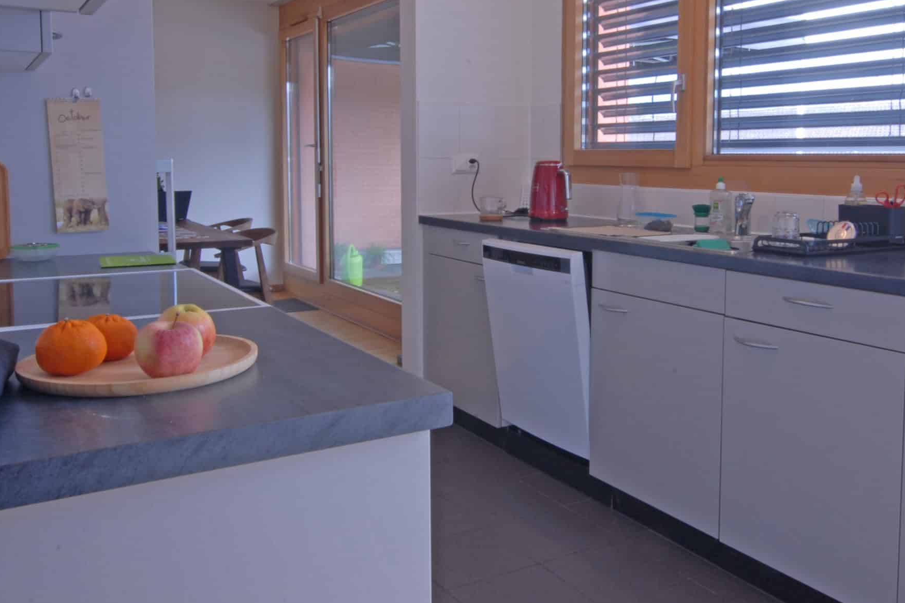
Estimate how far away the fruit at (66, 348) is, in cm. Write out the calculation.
Opposite edges: (34, 347), (107, 347)
Real size ~ 8.5 cm
Size in the image = 107 - 34 = 73 px
Focal length ~ 880 px
Distance = focal length * real size / size in the image = 880 * 8.5 / 73 = 102.5 cm
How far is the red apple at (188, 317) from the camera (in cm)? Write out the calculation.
Opposite edges: (166, 309), (214, 344)
Real size ~ 7.6 cm
Size in the image = sqrt((214 - 166)**2 + (344 - 309)**2) = 59 px
Distance = focal length * real size / size in the image = 880 * 7.6 / 59 = 113.4 cm
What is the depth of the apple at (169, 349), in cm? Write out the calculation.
Opposite edges: (134, 350), (204, 350)
Real size ~ 8.1 cm
Size in the image = 204 - 134 = 70 px
Distance = focal length * real size / size in the image = 880 * 8.1 / 70 = 101.8 cm
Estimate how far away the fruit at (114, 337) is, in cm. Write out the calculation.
Opposite edges: (86, 320), (132, 353)
Real size ~ 7.1 cm
Size in the image = sqrt((132 - 86)**2 + (353 - 320)**2) = 57 px
Distance = focal length * real size / size in the image = 880 * 7.1 / 57 = 109.6 cm
